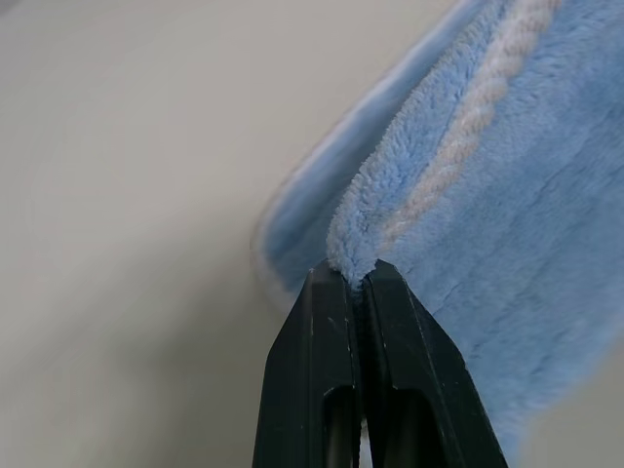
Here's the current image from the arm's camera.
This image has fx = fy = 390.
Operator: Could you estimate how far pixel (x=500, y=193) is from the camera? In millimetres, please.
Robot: 111 millimetres
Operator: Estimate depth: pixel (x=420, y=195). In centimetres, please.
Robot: 9.7 centimetres
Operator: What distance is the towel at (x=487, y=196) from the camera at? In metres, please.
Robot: 0.109 metres
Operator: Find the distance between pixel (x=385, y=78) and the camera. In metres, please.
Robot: 0.169 metres
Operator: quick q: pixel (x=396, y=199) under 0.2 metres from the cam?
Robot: yes
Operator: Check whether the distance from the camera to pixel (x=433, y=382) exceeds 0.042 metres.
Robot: yes
